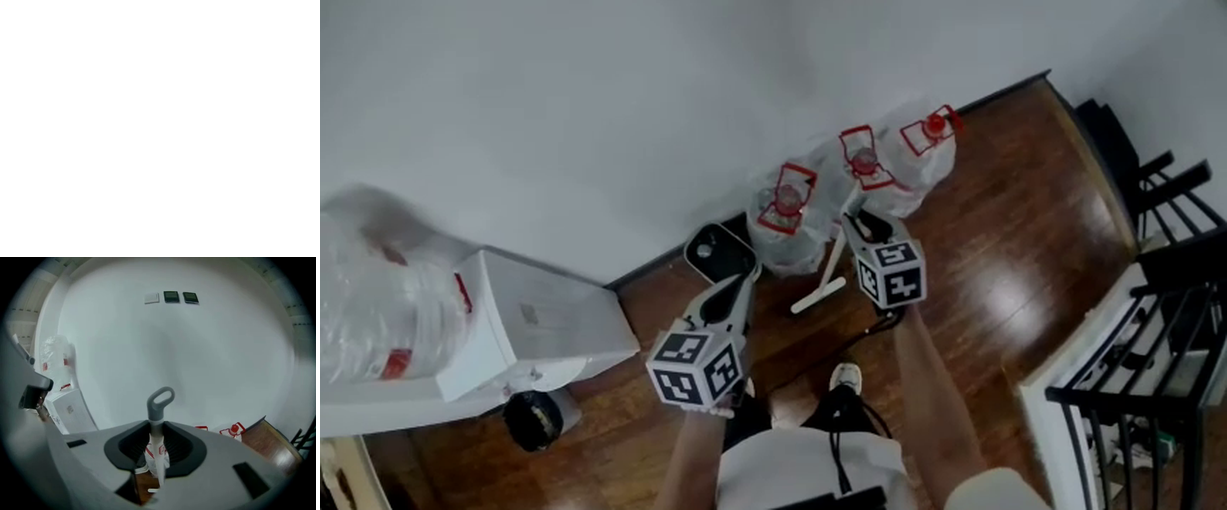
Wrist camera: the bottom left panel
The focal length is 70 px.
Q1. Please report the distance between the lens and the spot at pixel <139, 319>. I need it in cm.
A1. around 34.6cm

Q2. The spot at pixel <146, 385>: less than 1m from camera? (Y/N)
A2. Y

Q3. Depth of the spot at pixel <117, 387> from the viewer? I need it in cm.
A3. around 46.3cm

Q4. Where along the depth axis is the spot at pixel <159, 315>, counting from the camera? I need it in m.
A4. around 0.335m

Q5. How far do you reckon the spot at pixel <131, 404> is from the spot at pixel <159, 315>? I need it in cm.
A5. around 58.2cm

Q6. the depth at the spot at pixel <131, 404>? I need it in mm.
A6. around 486mm

